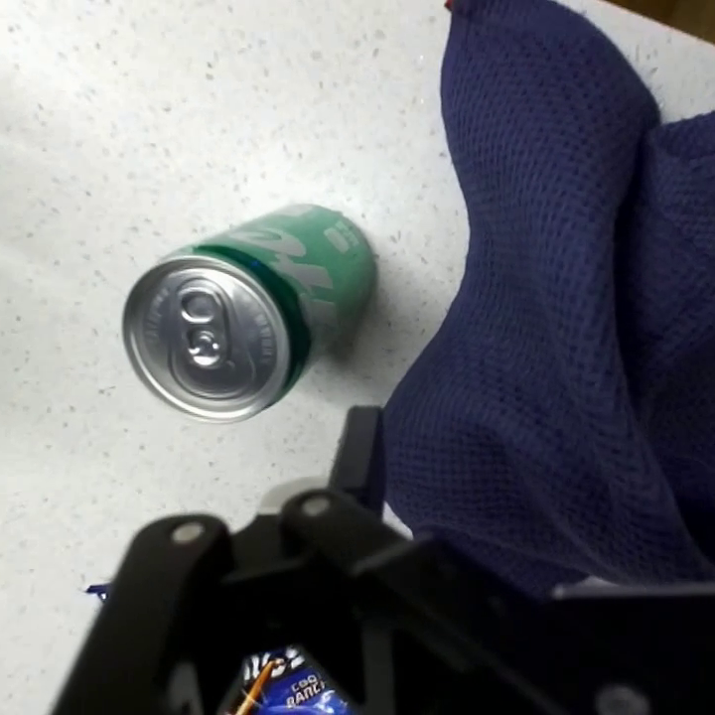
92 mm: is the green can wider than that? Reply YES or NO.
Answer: NO.
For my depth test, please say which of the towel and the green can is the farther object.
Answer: towel
